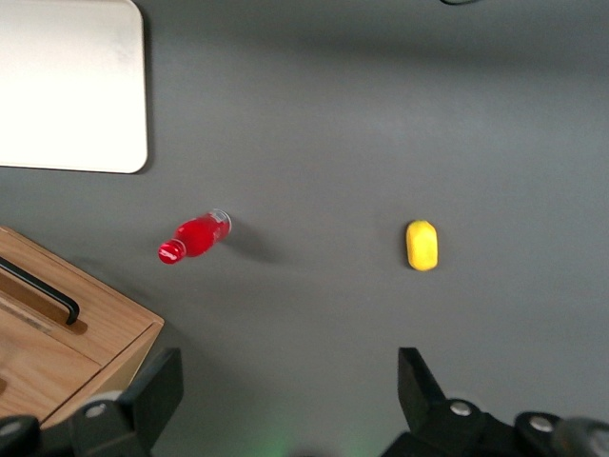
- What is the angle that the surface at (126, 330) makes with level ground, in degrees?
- 89 deg
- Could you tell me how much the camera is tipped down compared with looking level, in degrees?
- 77 deg
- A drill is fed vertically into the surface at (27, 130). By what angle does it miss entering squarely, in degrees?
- 1 deg
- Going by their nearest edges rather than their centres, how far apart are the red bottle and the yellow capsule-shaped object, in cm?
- 28.2cm
